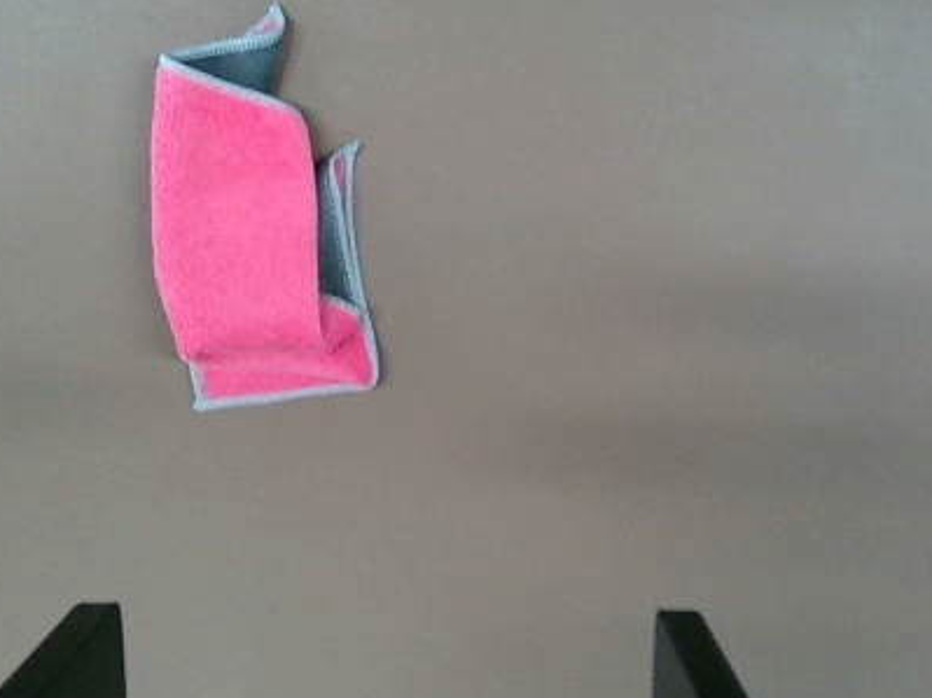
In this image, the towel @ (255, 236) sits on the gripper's left.
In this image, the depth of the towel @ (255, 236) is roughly 457mm.
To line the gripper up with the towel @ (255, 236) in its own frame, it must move 57mm up.
